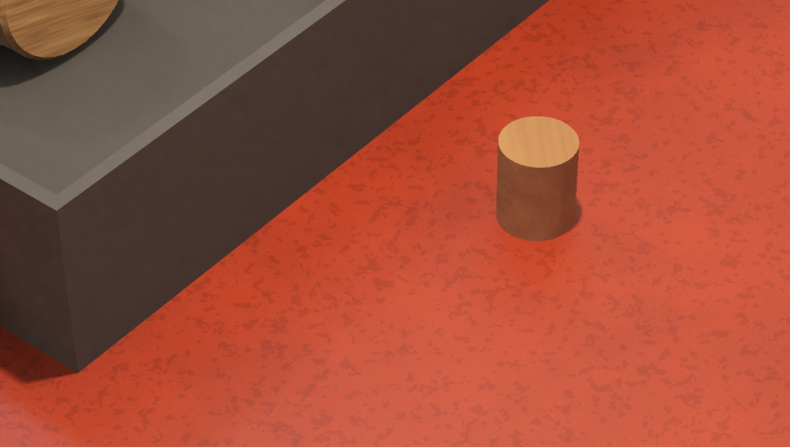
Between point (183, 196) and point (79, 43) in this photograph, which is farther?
point (79, 43)

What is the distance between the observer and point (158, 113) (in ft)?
3.063

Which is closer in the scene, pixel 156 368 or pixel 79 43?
pixel 156 368

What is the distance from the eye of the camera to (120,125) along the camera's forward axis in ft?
3.045

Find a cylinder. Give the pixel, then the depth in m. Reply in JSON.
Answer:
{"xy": [537, 178], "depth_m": 0.860}

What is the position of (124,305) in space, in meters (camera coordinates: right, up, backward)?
(-0.095, -0.029, -0.835)

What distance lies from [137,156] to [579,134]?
0.201m

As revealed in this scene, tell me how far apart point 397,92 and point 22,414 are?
205mm

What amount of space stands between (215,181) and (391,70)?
10.1cm

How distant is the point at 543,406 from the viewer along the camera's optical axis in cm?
81.7

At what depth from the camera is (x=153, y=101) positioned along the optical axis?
0.939 m

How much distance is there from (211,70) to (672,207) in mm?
195

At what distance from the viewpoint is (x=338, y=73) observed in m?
0.884

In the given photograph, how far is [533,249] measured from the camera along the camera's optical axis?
0.877m

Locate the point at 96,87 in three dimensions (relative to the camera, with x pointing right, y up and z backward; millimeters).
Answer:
(-119, 54, -946)

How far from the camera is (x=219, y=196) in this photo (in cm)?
85.5

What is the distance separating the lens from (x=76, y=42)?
0.956 metres
